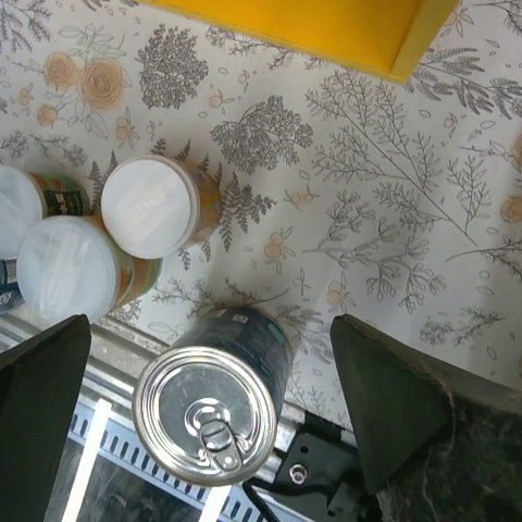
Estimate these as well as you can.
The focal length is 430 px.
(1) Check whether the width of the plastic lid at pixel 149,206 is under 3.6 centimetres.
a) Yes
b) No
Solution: b) No
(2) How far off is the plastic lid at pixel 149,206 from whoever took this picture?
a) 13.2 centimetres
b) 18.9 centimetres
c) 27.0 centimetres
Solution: c) 27.0 centimetres
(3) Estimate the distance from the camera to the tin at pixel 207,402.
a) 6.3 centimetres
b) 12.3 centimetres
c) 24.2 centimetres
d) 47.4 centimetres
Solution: c) 24.2 centimetres
